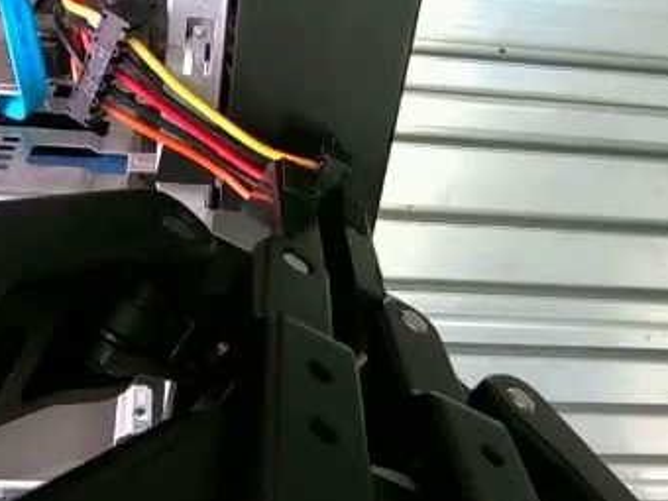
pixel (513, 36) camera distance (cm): 34.5
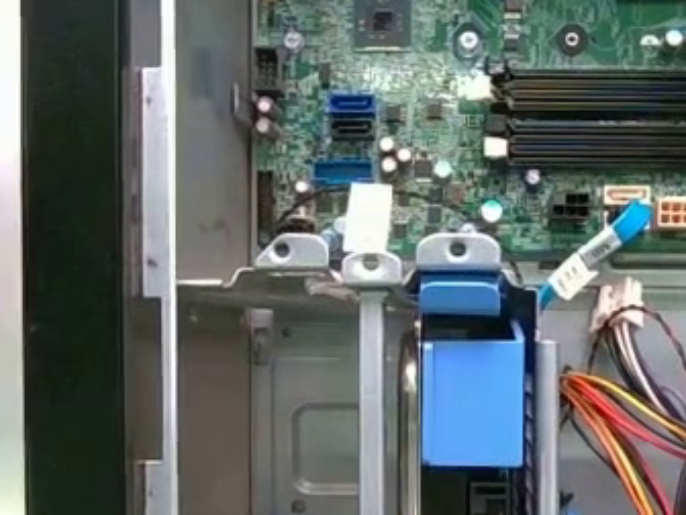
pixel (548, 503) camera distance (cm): 16.8
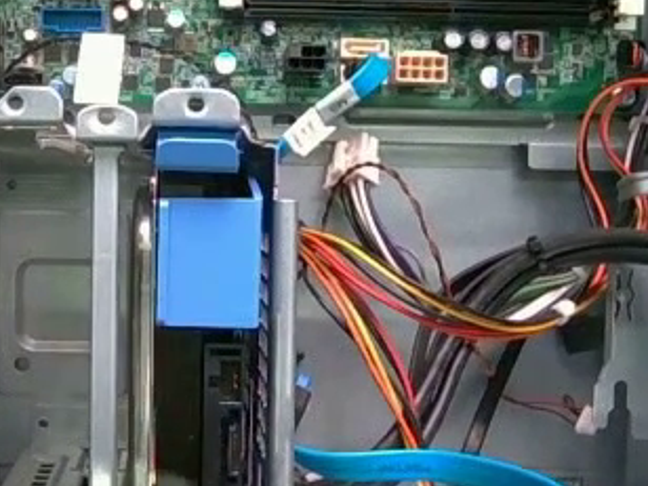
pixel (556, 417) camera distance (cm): 34.8
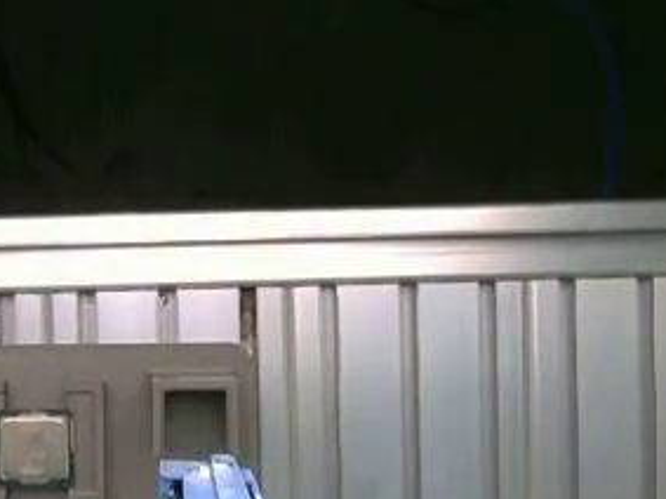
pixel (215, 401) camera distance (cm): 44.8
